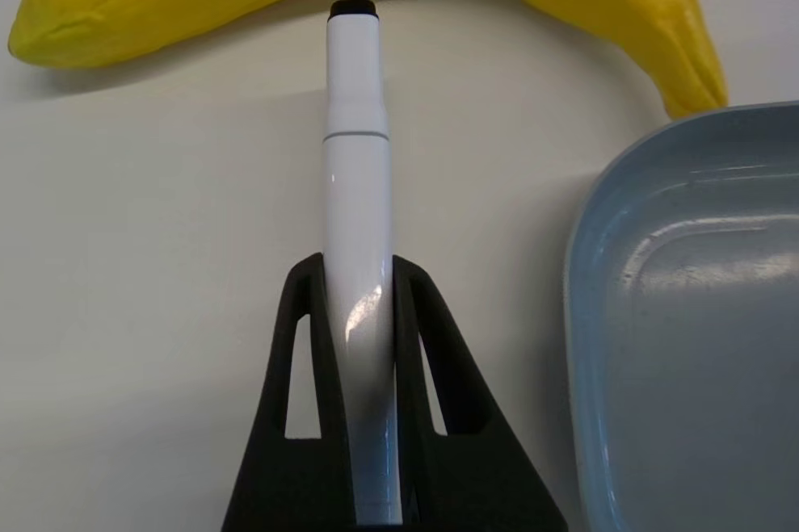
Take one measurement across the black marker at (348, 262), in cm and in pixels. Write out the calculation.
Actual span ~ 1.5 cm
Edge pixels: (324, 263), (392, 261)
Apparent span = sqrt((392 - 324)**2 + (263 - 261)**2) = 68 px
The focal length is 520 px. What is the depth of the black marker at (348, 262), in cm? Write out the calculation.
Depth = focal length * actual span / apparent span = 520 * 1.5 / 68 = 11.5 cm
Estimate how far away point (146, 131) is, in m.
0.17
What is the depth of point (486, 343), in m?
0.15
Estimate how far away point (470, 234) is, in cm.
15.5
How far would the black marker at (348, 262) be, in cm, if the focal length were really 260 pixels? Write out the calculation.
Depth = focal length * actual span / apparent span = 260 * 1.5 / 68 = 5.7 cm
